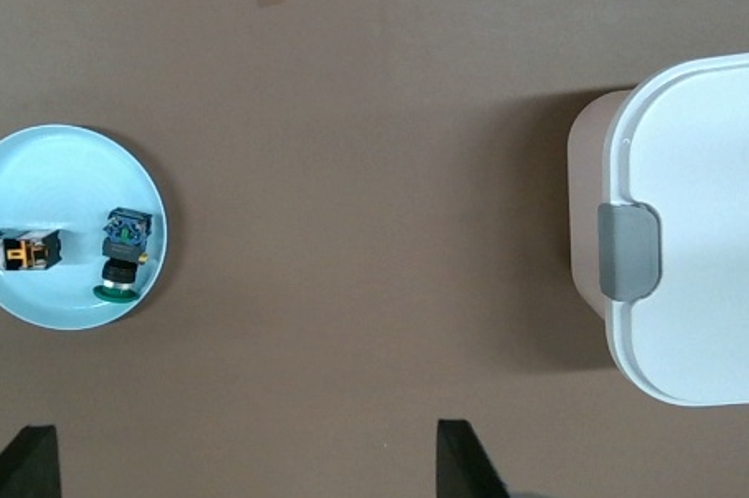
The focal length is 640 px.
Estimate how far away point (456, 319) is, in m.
0.58
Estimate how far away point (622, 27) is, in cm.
54.0
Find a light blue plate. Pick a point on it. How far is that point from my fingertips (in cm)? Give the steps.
Where the fingertips would meet: pixel (252, 435), depth ≈ 16.4 cm
Light blue plate: pixel (50, 177), depth ≈ 57.1 cm
Ahead = object depth - fingertip depth = 57.1 - 16.4 = 40.7 cm
Right of the fingertips ≈ -20.6 cm
Down from the fingertips ≈ -7.7 cm
Total distance = √(ahead² + right² + down²) = √(40.7² + (-20.6)² + (-7.7)²) = 46.3 cm
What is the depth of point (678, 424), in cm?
59.8
